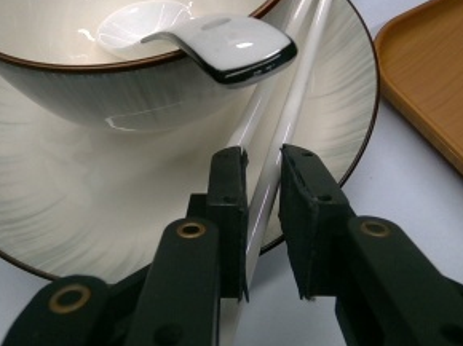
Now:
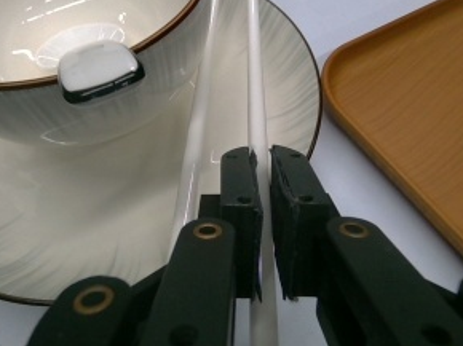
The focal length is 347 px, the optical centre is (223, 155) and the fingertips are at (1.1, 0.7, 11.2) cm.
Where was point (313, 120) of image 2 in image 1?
[369, 100]
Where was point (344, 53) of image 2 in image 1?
[396, 26]
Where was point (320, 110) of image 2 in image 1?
[377, 93]
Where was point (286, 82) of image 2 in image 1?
[338, 56]
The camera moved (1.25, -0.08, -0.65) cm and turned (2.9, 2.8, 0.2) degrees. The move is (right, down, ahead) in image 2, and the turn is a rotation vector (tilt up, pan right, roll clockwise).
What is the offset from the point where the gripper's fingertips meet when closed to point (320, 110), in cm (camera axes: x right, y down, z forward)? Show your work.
Same point in image 1: (377, 93)
Lens distortion: small
With the camera's turn undone = (377, 93) rotated by (-2.9, -2.8, -0.2) degrees = (356, 112)
Shift in x = 356 - 320 = 36 px
Pixels from centre = 356 - 223 = 133 px
Depth = (focal length * move right - pixels from centre * move ahead) / shift = (347 * 1.25 - 133 * (-0.65)) / 36 = (433.75 - (-86.45)) / 36 = 520.2 / 36 = 14.5 cm
Right of the camera = (x - centre x) * depth / focal length = (320 - 223) * 14.5 / 347 = 4.1 cm
Down from the camera = (y - centre y) * depth / focal length = (110 - 155) * 14.5 / 347 = -1.9 cm
Offset = (right, down, depth) - fingertips = (4.1, -1.9, 14.5) - (1.1, 0.7, 11.2) = (3.0, -2.6, 3.3) cm
Between the fingers? no
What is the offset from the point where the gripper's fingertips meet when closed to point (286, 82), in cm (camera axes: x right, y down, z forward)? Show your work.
Same point in image 1: (338, 56)
Lens distortion: small
With the camera's turn undone = (338, 56) rotated by (-2.9, -2.8, -0.2) degrees = (318, 76)
Shift in x = 318 - 286 = 32 px
Pixels from centre = 318 - 223 = 95 px
Depth = (focal length * move right - pixels from centre * move ahead) / shift = (347 * 1.25 - 95 * (-0.65)) / 32 = (433.75 - (-61.75)) / 32 = 495.5 / 32 = 15.5 cm
Right of the camera = (x - centre x) * depth / focal length = (286 - 223) * 15.5 / 347 = 2.8 cm
Down from the camera = (y - centre y) * depth / focal length = (82 - 155) * 15.5 / 347 = -3.3 cm
Offset = (right, down, depth) - fingertips = (2.8, -3.3, 15.5) - (1.1, 0.7, 11.2) = (1.7, -4.0, 4.3) cm
Between the fingers? no
